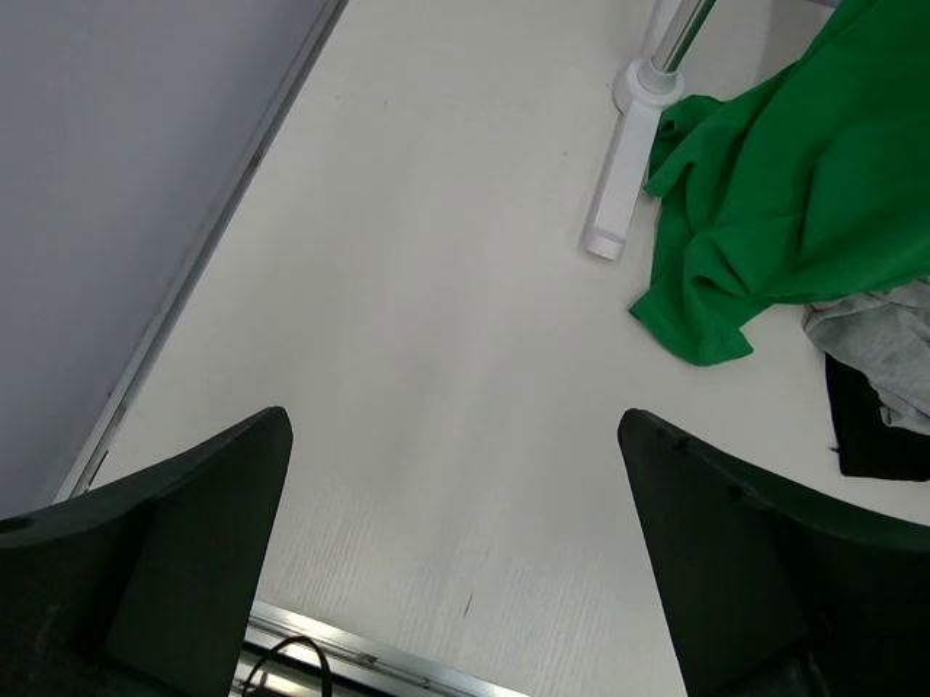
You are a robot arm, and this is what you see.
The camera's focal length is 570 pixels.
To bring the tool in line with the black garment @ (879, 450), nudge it right.
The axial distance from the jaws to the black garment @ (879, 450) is 0.144 meters.
